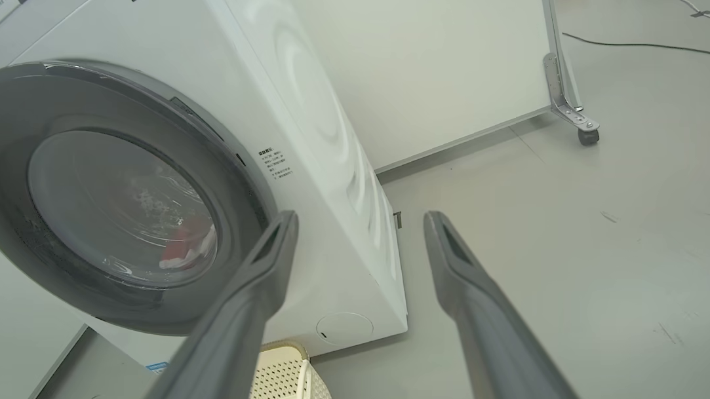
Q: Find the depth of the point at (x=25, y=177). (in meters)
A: 0.427 m
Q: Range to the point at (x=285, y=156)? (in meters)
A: 0.436 m
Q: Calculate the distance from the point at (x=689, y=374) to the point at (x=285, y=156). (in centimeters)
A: 58.5 cm
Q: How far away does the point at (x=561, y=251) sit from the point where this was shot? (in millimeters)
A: 613 mm
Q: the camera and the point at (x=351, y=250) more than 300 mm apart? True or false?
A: true
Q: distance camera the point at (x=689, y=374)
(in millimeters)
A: 373 mm
